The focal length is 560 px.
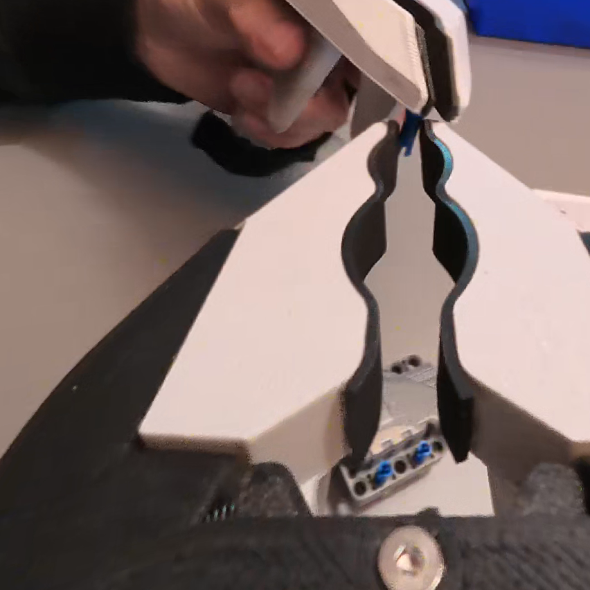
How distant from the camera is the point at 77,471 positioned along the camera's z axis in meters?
0.072

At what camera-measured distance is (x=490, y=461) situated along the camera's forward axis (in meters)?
0.076

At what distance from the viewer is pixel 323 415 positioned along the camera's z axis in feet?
0.241

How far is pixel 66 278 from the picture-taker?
0.264 m

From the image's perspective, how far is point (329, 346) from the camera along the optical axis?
0.078m

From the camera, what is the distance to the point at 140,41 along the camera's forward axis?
0.798ft

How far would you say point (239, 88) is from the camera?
218 mm

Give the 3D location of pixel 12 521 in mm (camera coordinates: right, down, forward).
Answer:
(-26, 21, 69)

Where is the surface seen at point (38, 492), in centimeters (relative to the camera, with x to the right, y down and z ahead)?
(-2.5, 1.9, 7.1)

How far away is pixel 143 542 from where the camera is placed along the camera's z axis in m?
0.065

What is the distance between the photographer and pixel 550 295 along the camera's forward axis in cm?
7.8
